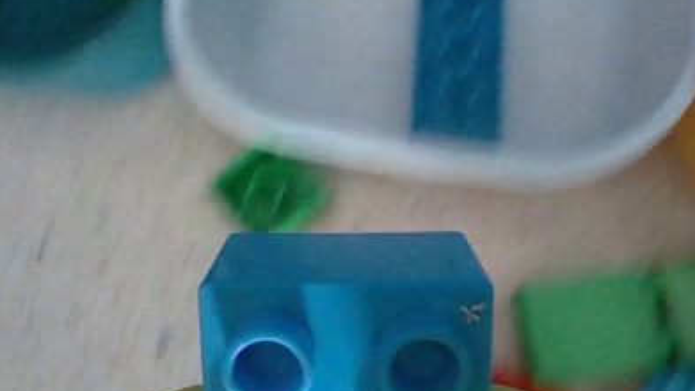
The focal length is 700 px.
Sweeping sideways from the photo's centre, which direction gets you to the edge without ever passing the green brick @ (594,329), left or right? left
From the viewpoint of someone standing in front of the camera but facing toward the lens, on which side, right or left, does the green brick @ (594,329) sit relative to the blue lego @ (349,342)? left
Subtracting the camera distance of the blue lego @ (349,342) from that of the green brick @ (594,329), is the result positive or negative? positive
With view-space z negative in front of the camera, would the green brick @ (594,329) or the blue lego @ (349,342) have a z of greater magnitude? Answer the green brick @ (594,329) or the blue lego @ (349,342). the green brick
